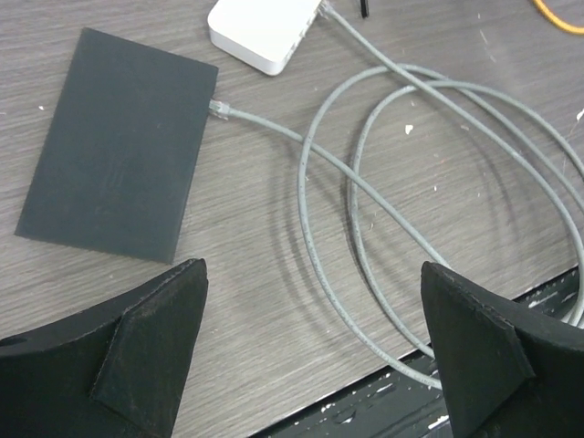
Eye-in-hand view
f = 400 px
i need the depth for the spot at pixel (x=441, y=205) Approximately 367 millimetres.
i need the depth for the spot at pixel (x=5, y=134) Approximately 298 millimetres.
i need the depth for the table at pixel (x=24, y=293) Approximately 283 millimetres.
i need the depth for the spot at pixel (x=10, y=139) Approximately 298 millimetres.
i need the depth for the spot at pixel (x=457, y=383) Approximately 107 millimetres.
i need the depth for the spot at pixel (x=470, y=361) Approximately 96 millimetres.
